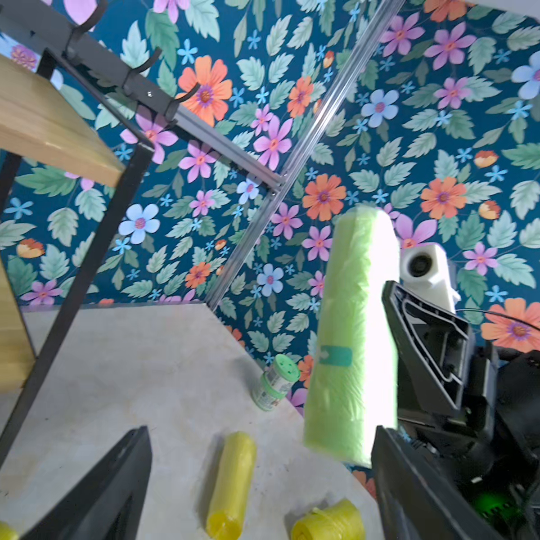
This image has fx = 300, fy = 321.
(1) What does the lime green roll at column 351, row 403 measure lengthwise?
(A) 25cm
(B) 6cm
(C) 51cm
(D) 12cm
Solution: (D) 12cm
(2) Which is closer to the camera if you compare the lime green roll at column 351, row 403 and the yellow roll at column 225, row 520?
(A) the yellow roll
(B) the lime green roll
Solution: (B) the lime green roll
(3) Grasp planning: width of the lime green roll at column 351, row 403?
(A) 2cm
(B) 4cm
Solution: (B) 4cm
